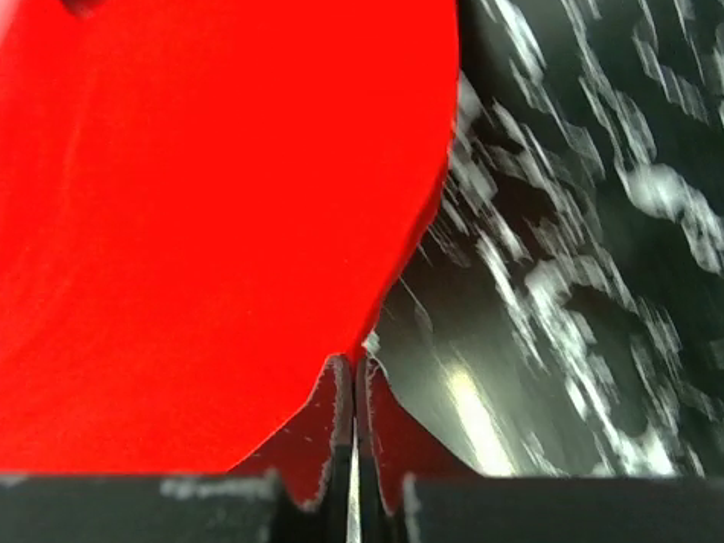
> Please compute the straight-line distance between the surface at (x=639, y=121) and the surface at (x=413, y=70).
roughly 14.1 centimetres
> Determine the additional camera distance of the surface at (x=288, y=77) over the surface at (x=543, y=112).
The surface at (x=288, y=77) sits 5.6 centimetres further back.
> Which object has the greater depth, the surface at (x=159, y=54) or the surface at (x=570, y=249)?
the surface at (x=159, y=54)
